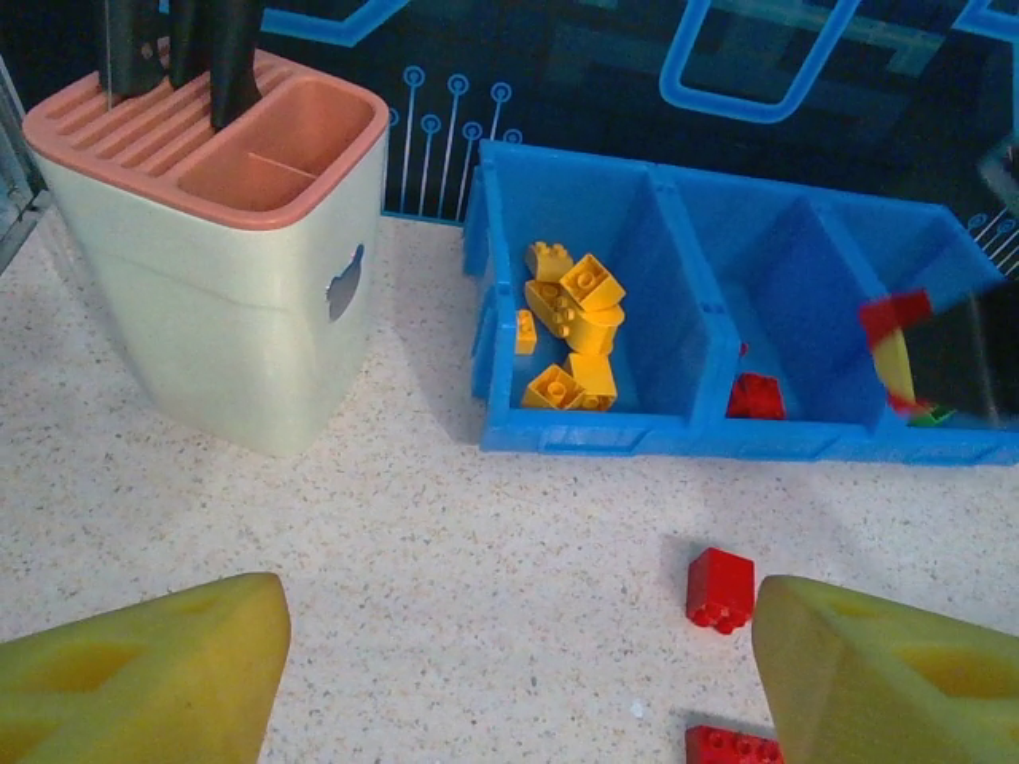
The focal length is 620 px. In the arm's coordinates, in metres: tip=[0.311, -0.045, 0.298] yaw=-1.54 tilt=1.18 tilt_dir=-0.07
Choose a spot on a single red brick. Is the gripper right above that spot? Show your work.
Single red brick: pixel (720, 589)
Spot straight below the gripper: below the image
Gap right in the image ≈ 0.189 m
Gap up in the image ≈ 0.116 m
Image right, in the arm's axes = (cos(yaw), sin(yaw)) = (cos(-1.54), sin(-1.54)) = (0.031, -1.000)
Image up, in the arm's axes = (-sin(yaw), cos(yaw)) = (1.000, 0.031)
Move = gap right × image right + gap up × image up = 0.189 × (0.031, -1.000) + 0.116 × (1.000, 0.031) = (0.122, -0.185) m
Target = tip + move = (0.311, -0.045) + (0.122, -0.185) = (0.433, -0.230) m
Length of the move = √(0.122² + (-0.185)²) = 0.222 m
Lined up (within 0.02 m)? 0.222 ≥ 0.02, so no
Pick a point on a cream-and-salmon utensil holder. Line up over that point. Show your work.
Cream-and-salmon utensil holder: pixel (223, 255)
Spot straight below the gripper: below the image
Gap right in the image ≈ -0.109 m
Gap up in the image ≈ 0.179 m
Image right, in the arm's axes = (cos(yaw), sin(yaw)) = (cos(-1.54), sin(-1.54)) = (0.031, -1.000)
Image up, in the arm's axes = (-sin(yaw), cos(yaw)) = (1.000, 0.031)
Move = gap right × image right + gap up × image up = -0.109 × (0.031, -1.000) + 0.179 × (1.000, 0.031) = (0.176, 0.115) m
Target = tip + move = (0.311, -0.045) + (0.176, 0.115) = (0.487, 0.070) m
Length of the move = √(0.176² + 0.115²) = 0.210 m
Lined up before the move (within 0.02 m)? 0.210 ≥ 0.02, so no
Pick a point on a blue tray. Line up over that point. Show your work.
Blue tray: pixel (637, 430)
Spot straight below the gripper: below the image
Gap right in the image ≈ 0.136 m
Gap up in the image ≈ 0.211 m
Image right, in the arm's axes = (cos(yaw), sin(yaw)) = (cos(-1.54), sin(-1.54)) = (0.031, -1.000)
Image up, in the arm's axes = (-sin(yaw), cos(yaw)) = (1.000, 0.031)
Move = gap right × image right + gap up × image up = 0.136 × (0.031, -1.000) + 0.211 × (1.000, 0.031) = (0.215, -0.129) m
Target = tip + move = (0.311, -0.045) + (0.215, -0.129) = (0.526, -0.174) m
Length of the move = √(0.215² + (-0.129)²) = 0.251 m
Lined up before the move (within 0.02 m)? 0.251 ≥ 0.02, so no
